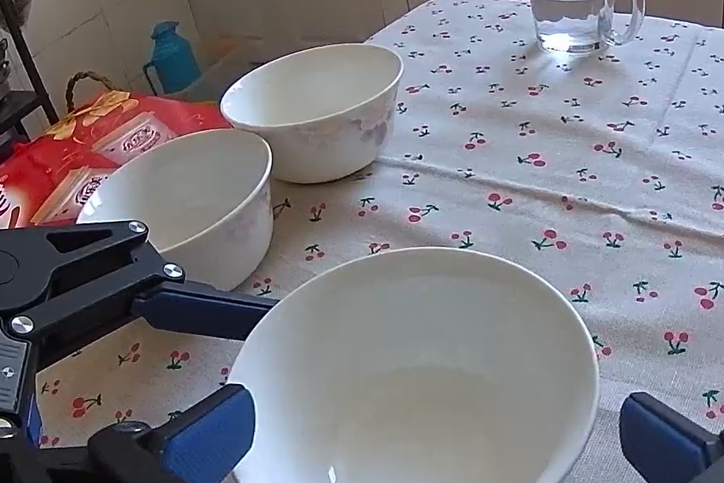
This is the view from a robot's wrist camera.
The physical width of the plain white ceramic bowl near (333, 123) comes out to 8 centimeters.
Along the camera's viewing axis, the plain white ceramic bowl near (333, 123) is 29 centimeters out.
